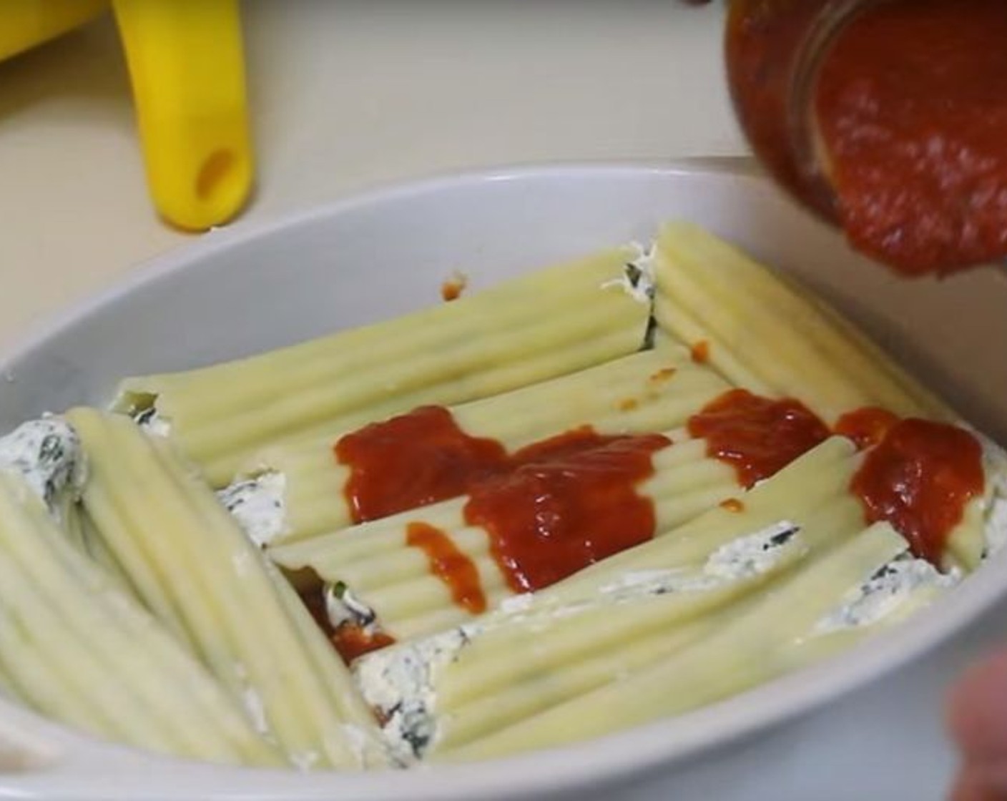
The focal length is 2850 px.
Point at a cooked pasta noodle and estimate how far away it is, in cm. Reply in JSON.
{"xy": [401, 365], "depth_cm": 66.4}
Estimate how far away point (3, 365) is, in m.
0.63
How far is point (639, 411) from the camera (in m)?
0.66
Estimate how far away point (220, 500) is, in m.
0.63
